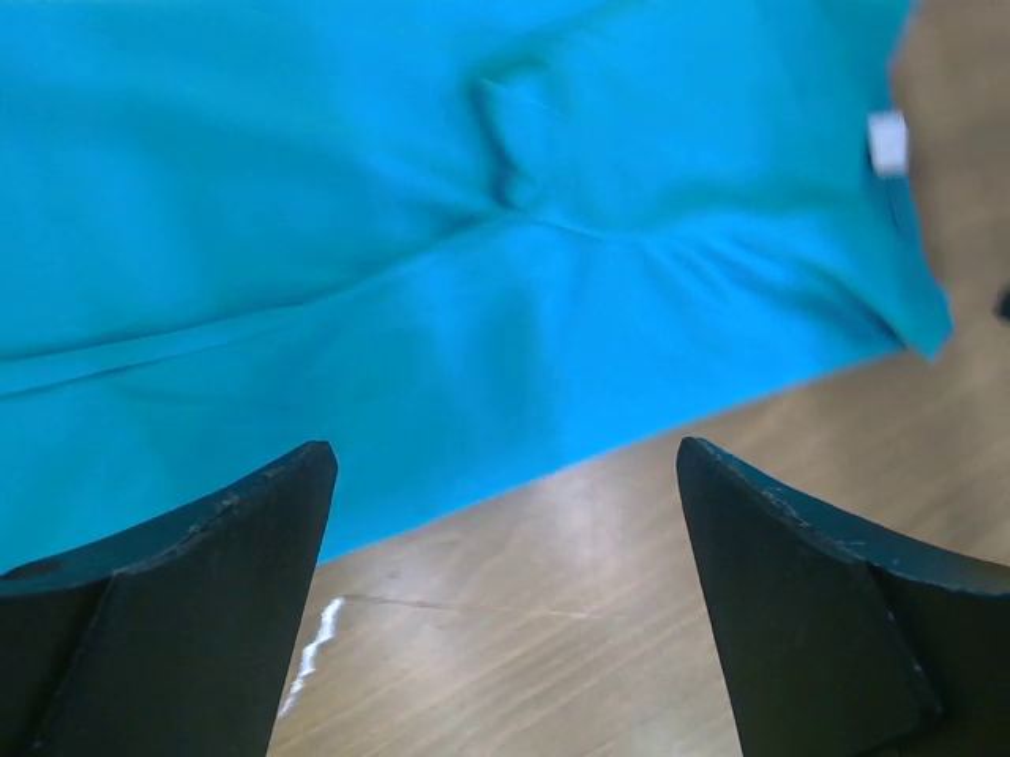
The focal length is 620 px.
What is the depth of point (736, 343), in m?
0.269
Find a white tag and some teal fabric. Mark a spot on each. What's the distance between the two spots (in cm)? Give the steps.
White tag: pixel (889, 130), depth: about 29.3 cm
Teal fabric: pixel (475, 245), depth: about 23.9 cm
Offset across the image: about 20.8 cm
Depth offset = 29.3 - 23.9 = 5.4 cm
Distance = sqrt(offset across the image^2 + depth offset^2) = sqrt(20.8^2 + 5.4^2) = 21.5 cm
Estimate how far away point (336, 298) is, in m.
0.227
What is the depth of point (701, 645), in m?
0.278
